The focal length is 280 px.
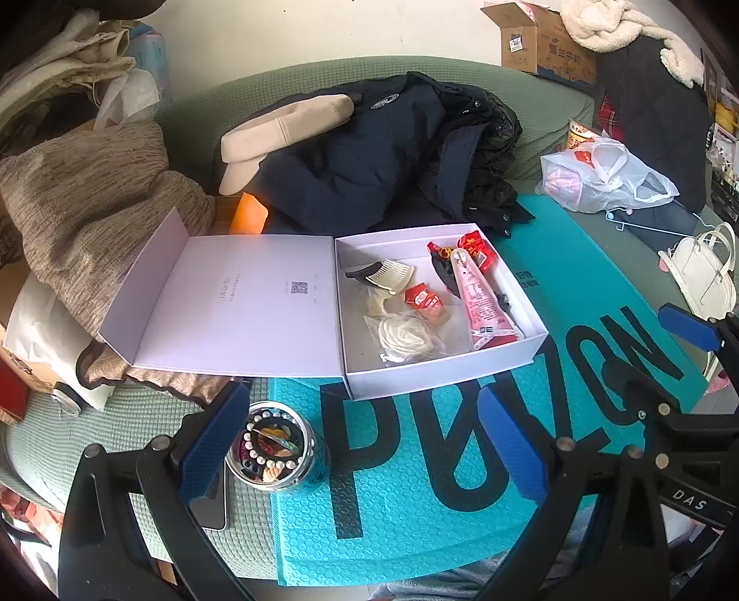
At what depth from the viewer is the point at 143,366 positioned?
0.232 m

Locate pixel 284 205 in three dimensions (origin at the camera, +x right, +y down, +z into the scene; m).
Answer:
(-0.118, -0.138, 0.387)

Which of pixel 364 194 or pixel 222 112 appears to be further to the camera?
pixel 222 112

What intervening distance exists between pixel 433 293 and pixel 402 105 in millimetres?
301

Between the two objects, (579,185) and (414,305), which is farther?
(579,185)

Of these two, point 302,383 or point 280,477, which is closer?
point 280,477

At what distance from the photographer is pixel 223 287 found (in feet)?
1.055

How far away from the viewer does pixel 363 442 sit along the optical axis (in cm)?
28.2

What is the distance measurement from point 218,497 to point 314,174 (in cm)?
43.3

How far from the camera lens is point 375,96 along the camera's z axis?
43.4 centimetres

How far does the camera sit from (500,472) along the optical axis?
23.8cm

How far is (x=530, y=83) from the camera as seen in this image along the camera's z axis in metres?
0.534

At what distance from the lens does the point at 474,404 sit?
0.298 m

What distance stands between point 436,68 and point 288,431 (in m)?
0.770

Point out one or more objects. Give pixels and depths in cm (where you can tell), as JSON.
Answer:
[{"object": "bagged white flower", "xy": [404, 340], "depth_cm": 32.1}, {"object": "open white box", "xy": [444, 370], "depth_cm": 29.2}, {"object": "dark jacket", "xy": [370, 153], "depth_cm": 37.6}, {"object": "beige pillow", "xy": [93, 208]}, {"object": "cream comb", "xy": [393, 275], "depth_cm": 42.9}, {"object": "pink tube", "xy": [483, 305], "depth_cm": 35.2}]

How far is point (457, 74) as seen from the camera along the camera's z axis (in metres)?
0.515

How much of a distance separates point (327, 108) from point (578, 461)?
0.454 metres

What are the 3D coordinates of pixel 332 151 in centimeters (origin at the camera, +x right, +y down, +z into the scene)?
(-5.0, -22.5, 38.9)
